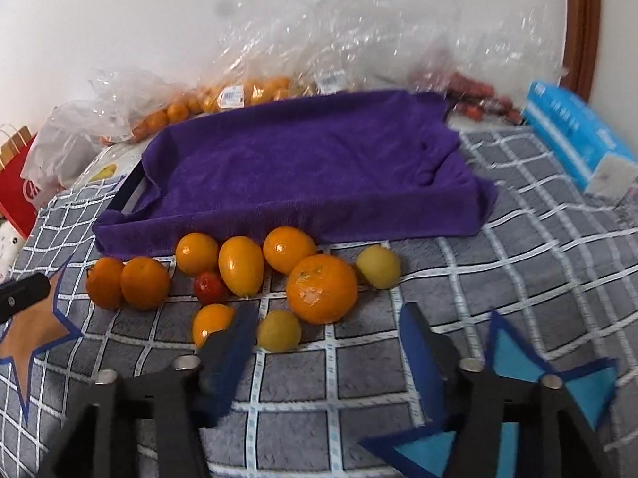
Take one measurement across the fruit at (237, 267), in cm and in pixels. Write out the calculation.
Real size ≈ 3.1 cm
Edges: (218, 267), (265, 267)
Size in pixels = 265 - 218 = 47 px
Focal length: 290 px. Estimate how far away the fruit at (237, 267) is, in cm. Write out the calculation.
Depth = focal length · real size / size in pixels = 290 · 3.1 / 47 = 19.1 cm
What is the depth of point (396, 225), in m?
0.201
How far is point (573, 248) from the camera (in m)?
0.167
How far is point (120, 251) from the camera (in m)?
0.214
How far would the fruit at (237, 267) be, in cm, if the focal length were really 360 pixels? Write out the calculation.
Depth = focal length · real size / size in pixels = 360 · 3.1 / 47 = 23.7 cm
